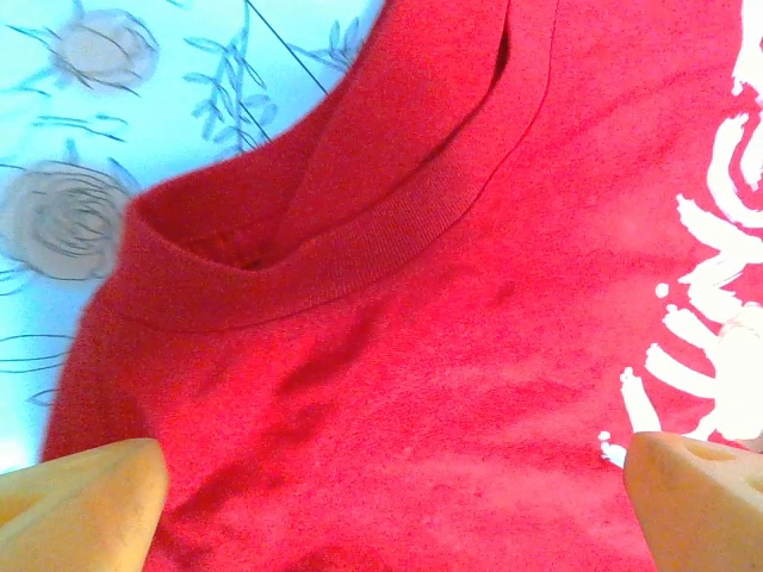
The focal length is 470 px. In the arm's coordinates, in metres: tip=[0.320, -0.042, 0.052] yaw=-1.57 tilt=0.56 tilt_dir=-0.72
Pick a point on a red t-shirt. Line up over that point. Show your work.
Red t-shirt: at (372, 324)
Spot straight below the gripper: (344, 409)
Offset right in the picture ≈ 0.008 m
Offset up in the picture ≈ 0.023 m
Picture right, in the arm's axes = (cos(yaw), sin(yaw)) = (cos(-1.57), sin(-1.57)) = (0.001, -1.000)
Picture up, in the arm's axes = (-sin(yaw), cos(yaw)) = (1.000, 0.001)
Move = offset right × picture right + offset up × picture up = 0.008 × (0.001, -1.000) + 0.023 × (1.000, 0.001) = (0.023, -0.008) m
New position = tip + move = (0.320, -0.042) + (0.023, -0.008) = (0.343, -0.050) m
Length of the move = √(0.023² + (-0.008)²) = 0.024 m
Lined up to begin with (within 0.02 m)? 0.024 ≥ 0.02, so no
